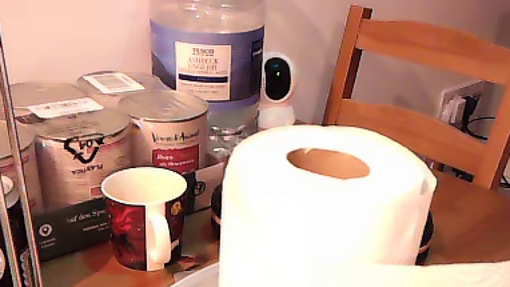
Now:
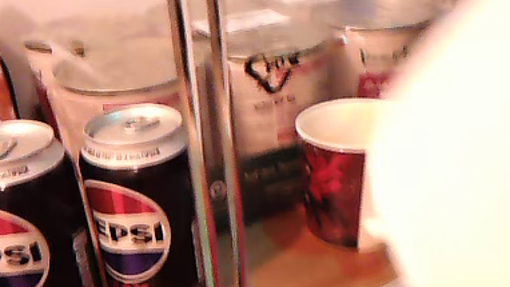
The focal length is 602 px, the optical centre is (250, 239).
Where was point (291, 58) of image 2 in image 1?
[98, 140]
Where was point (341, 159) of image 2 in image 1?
[131, 210]
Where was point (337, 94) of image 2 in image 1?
[136, 162]
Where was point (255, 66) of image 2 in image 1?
[72, 145]
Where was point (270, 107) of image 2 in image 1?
[84, 172]
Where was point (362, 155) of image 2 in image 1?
[144, 208]
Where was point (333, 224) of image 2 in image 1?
[129, 254]
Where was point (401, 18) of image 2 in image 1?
[181, 113]
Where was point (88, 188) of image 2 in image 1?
out of view
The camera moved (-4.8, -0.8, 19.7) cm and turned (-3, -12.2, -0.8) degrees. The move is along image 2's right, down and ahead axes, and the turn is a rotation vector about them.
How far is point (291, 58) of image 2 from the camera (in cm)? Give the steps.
Match in image 1: (98, 140)
Lens distortion: small
Without the rotation = (98, 140) rotated by (3, 12.2, 0.8) degrees = (230, 109)
Disparity in x = 230 - 291 = -61 px
Pixels from centre = 230 - 250 = -20 px
Depth = (focal length · move right - pixels from centre · move ahead) / disparity = (602 · (-4.8) - (-20) · 19.7) / (-61) = (-2889.6 - (-394)) / (-61) = -2495.6 / (-61) = 40.9 cm
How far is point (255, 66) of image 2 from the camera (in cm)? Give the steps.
Match in image 1: (72, 145)
Lens distortion: small
Without the rotation = (72, 145) rotated by (3, 12.2, 0.8) degrees = (206, 115)
Disparity in x = 206 - 255 = -49 px
Pixels from centre = 206 - 250 = -44 px
Depth = (focal length · move right - pixels from centre · move ahead) / disparity = (602 · (-4.8) - (-44) · 19.7) / (-49) = (-2889.6 - (-866.8)) / (-49) = -2022.8 / (-49) = 41.3 cm
